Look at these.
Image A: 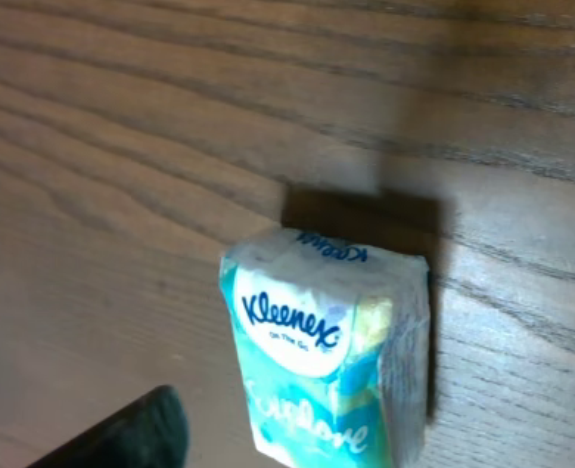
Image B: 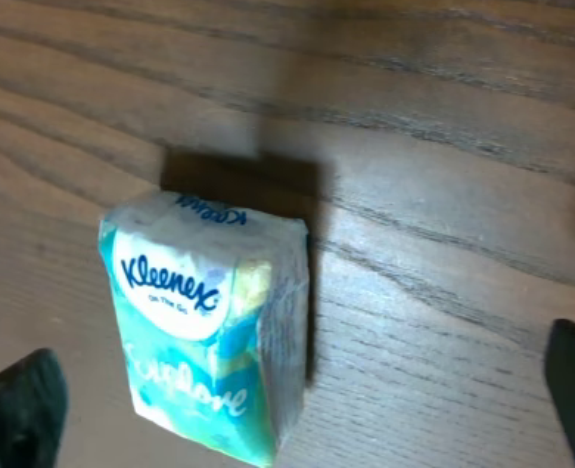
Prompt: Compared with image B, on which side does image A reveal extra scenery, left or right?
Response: left

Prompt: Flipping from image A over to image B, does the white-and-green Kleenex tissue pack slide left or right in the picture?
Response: left

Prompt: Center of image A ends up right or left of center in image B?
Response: left

